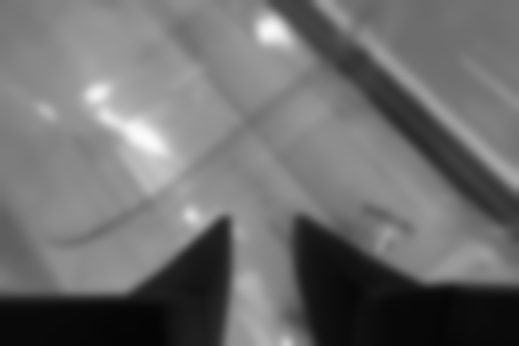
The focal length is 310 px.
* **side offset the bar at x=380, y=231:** right 11 cm
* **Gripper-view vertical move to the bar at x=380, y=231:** down
